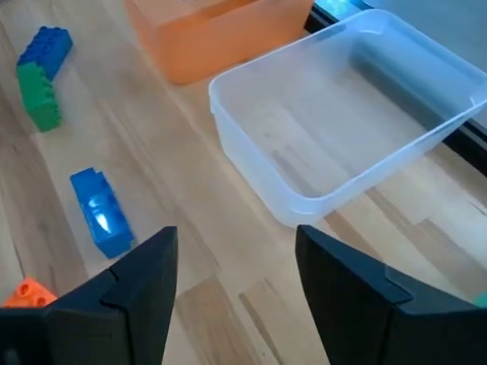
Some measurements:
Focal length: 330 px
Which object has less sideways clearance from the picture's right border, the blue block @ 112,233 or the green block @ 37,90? The blue block
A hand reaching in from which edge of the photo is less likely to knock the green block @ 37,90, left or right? Right
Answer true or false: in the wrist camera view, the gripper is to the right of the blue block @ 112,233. True
